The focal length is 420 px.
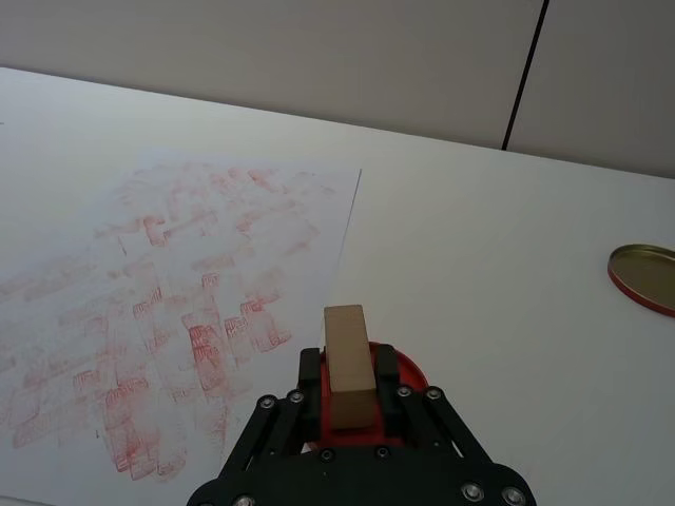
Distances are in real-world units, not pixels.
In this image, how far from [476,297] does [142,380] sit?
0.196 meters

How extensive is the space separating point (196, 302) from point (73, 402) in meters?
0.080

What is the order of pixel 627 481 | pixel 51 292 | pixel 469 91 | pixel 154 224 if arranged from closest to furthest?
pixel 627 481 < pixel 51 292 < pixel 154 224 < pixel 469 91

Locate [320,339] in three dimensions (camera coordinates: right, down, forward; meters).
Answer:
(-0.008, 0.049, 0.233)

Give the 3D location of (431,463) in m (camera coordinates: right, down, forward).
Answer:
(0.025, 0.053, 0.105)

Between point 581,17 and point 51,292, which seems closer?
point 51,292

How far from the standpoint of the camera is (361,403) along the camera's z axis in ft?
0.540

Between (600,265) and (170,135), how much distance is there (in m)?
0.397

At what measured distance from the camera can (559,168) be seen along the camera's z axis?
37.9cm

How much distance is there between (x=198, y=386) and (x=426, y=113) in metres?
0.337

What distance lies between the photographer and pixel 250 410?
198 mm

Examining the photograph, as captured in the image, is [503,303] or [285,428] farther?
[503,303]

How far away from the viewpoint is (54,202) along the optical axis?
0.327 meters

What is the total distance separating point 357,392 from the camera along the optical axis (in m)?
0.163

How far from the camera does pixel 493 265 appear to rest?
282 mm

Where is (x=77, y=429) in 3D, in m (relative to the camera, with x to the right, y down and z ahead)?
(-0.118, 0.081, 0.189)

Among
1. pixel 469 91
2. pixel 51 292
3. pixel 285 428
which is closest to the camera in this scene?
pixel 285 428

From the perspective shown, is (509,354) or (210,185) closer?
(509,354)

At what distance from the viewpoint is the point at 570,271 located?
0.278m

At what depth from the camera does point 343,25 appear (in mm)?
395

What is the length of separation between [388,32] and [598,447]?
0.361m

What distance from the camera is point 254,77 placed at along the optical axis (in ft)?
1.509

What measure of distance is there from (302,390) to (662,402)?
0.186 metres
